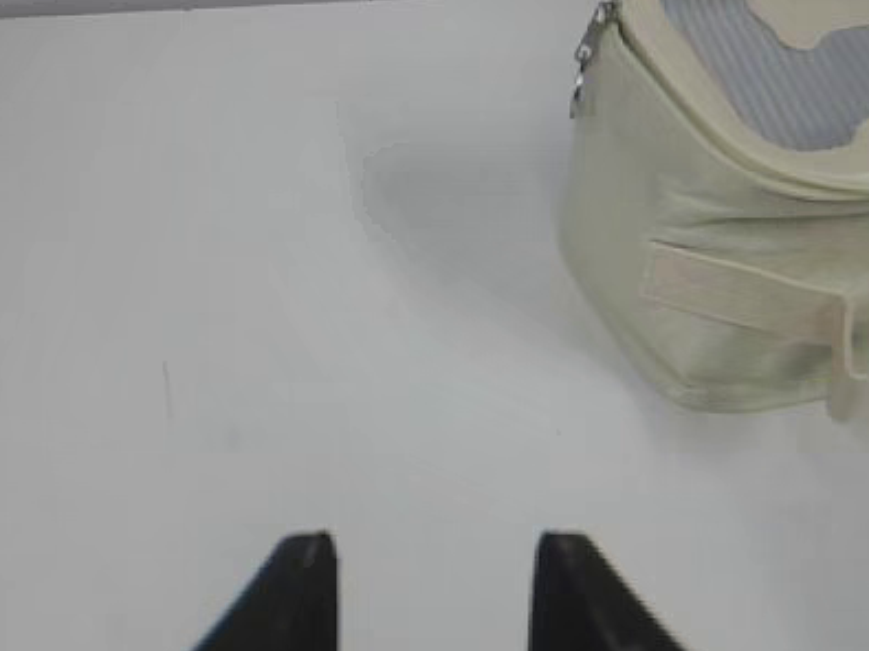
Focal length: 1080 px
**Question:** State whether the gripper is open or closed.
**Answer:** Open

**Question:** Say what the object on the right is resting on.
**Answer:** A pale, plain surface

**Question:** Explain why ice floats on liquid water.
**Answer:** Ice floats because it is less dense than liquid water.

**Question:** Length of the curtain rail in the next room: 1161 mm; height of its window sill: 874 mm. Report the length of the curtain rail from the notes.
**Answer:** The curtain rail is 1161 mm long.

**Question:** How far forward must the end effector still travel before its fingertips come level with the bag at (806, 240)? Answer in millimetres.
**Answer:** 291 mm.

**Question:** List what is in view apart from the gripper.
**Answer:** A pale green fabric bag with a zip and a strap is on a plain white or light grey surface.

